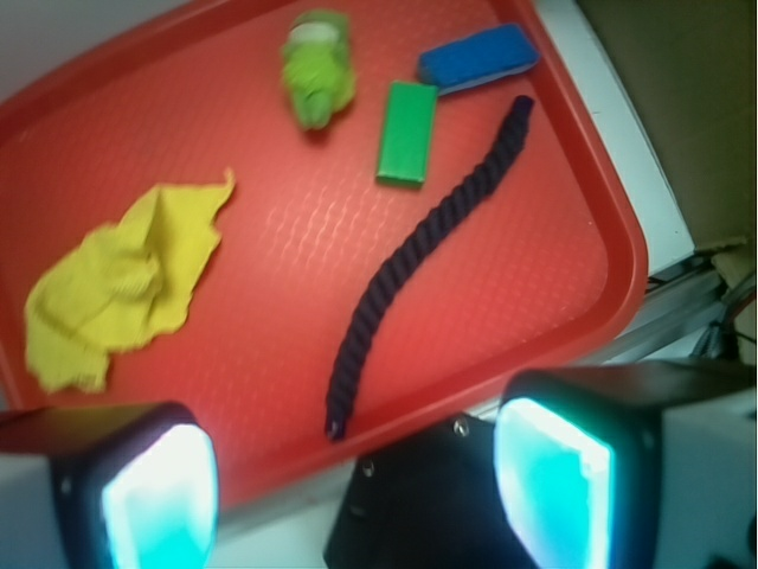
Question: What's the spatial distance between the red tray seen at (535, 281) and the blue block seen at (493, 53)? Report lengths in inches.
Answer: Straight line: 5.6 inches.

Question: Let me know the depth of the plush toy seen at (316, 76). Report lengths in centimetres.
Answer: 21.8 centimetres or so.

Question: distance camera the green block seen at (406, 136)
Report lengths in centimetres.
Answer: 23.2 centimetres or so.

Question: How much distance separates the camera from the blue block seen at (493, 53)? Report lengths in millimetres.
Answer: Maybe 231 millimetres.

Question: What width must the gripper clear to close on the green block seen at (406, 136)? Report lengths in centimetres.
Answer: About 2.8 centimetres.

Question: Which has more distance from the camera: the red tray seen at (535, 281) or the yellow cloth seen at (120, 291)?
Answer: Looks like the red tray.

